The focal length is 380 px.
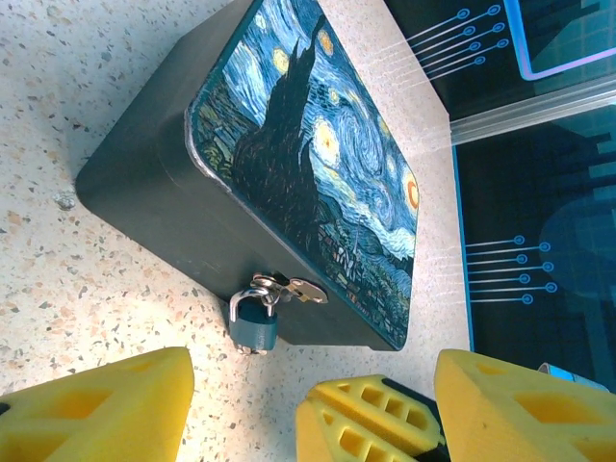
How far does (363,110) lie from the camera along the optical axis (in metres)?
0.210

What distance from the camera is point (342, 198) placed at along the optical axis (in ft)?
0.575

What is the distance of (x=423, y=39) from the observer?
606 millimetres

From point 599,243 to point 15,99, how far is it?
0.777 m

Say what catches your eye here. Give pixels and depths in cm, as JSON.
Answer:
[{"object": "hanging padlock", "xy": [255, 321], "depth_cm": 18.2}]

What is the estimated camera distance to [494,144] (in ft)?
2.553

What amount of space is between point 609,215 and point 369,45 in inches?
20.18

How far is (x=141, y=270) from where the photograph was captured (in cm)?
16.9

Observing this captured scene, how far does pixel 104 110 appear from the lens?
0.165m

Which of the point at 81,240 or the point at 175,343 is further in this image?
the point at 175,343

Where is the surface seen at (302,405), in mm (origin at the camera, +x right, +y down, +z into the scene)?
(-3, 85, 180)

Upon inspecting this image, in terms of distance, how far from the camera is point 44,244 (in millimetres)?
138

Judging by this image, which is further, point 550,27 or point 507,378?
point 550,27

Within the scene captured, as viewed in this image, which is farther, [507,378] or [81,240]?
[81,240]

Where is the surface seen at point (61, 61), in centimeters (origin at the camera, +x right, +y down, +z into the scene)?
(-10.2, -7.0, 15.3)

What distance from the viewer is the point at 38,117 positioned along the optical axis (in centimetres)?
14.3

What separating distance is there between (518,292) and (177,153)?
2.362 ft

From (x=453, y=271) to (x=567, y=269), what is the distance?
0.696 ft
